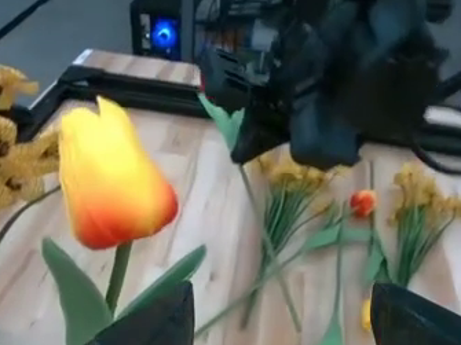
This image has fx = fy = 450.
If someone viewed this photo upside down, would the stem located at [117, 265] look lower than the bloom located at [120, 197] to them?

No.

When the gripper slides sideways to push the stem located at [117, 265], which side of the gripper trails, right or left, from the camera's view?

Right.

